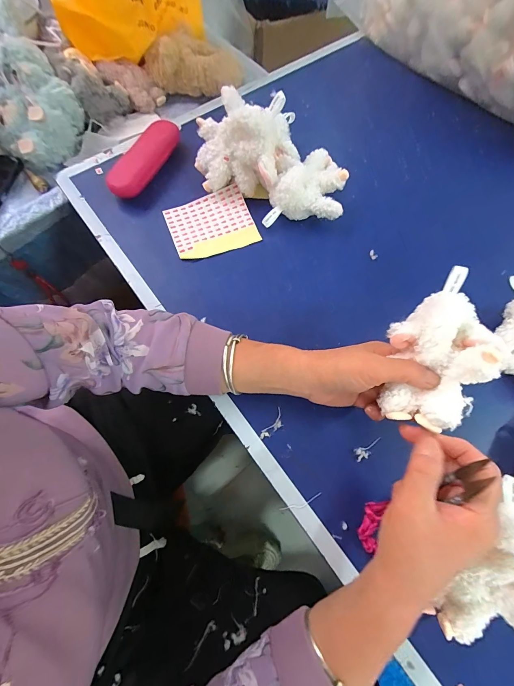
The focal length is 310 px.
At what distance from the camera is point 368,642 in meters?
0.234

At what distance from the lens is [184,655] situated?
36.0 cm

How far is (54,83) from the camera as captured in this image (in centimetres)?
46.7

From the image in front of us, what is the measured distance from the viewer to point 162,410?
0.438 metres

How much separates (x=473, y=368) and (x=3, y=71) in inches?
29.50

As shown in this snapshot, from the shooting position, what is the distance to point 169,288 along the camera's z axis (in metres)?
0.422

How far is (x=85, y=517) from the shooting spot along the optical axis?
27.1cm

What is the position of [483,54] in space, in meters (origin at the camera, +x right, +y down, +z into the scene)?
(0.348, -0.443, 0.473)

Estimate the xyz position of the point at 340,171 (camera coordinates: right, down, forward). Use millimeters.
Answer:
(115, -235, 424)

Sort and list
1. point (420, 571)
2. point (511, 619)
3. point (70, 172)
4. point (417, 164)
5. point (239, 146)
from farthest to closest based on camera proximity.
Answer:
point (417, 164) > point (70, 172) > point (239, 146) > point (511, 619) > point (420, 571)

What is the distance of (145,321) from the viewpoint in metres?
0.334

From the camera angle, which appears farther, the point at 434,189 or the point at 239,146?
the point at 434,189

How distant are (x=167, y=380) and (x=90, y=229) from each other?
0.275 metres

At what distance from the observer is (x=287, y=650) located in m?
0.267

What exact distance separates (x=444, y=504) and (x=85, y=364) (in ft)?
1.053

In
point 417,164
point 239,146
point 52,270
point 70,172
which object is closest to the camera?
point 239,146

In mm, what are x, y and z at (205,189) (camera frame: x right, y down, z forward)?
(-78, -229, 462)

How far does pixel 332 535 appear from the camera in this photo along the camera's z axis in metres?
0.324

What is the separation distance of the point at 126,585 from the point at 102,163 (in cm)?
58.3

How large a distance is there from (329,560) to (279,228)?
1.367 feet

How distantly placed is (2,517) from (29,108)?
0.557 m

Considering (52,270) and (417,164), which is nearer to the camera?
(417,164)

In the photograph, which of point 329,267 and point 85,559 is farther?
point 329,267
